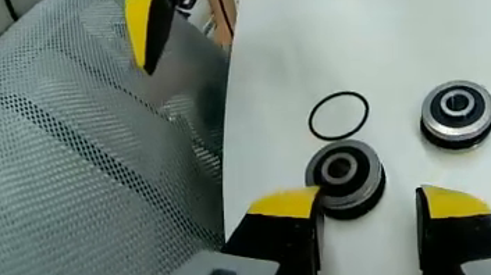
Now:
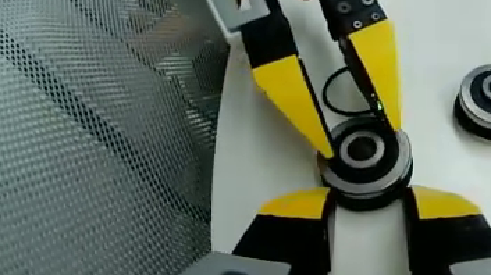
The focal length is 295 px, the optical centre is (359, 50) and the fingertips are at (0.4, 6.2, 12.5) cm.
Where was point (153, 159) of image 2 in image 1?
[171, 194]
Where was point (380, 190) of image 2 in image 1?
[356, 200]
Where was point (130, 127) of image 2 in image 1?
[147, 168]
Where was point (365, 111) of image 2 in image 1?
[344, 135]
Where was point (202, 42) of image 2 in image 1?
[200, 81]
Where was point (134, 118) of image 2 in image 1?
[150, 161]
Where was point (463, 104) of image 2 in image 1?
[425, 122]
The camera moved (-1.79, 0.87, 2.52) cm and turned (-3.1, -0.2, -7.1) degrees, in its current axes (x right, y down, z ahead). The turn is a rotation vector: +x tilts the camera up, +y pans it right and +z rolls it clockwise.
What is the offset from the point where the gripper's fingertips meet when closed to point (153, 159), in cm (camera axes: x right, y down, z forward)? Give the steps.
In image 1: (171, 194)
Lens distortion: too large to triangulate
Depth by eye ~ 14.2 cm
Right of the camera ~ -12.8 cm
Down from the camera ~ 6.7 cm
From the fingertips = (right, down, depth) - fingertips = (-12.8, 6.7, 14.2) - (0.4, 6.2, 12.5) = (-13.2, 0.5, 1.7) cm
Would the fingertips close on that exact spot? no
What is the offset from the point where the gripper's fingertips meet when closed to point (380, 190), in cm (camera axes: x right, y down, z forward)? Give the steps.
In image 1: (356, 200)
Lens distortion: too large to triangulate
Depth by eye ~ 10.9 cm
Right of the camera ~ 0.9 cm
Down from the camera ~ 5.6 cm
From the fingertips = (right, down, depth) - fingertips = (0.9, 5.6, 10.9) - (0.4, 6.2, 12.5) = (0.5, -0.6, -1.6) cm
Would the fingertips close on that exact spot? yes
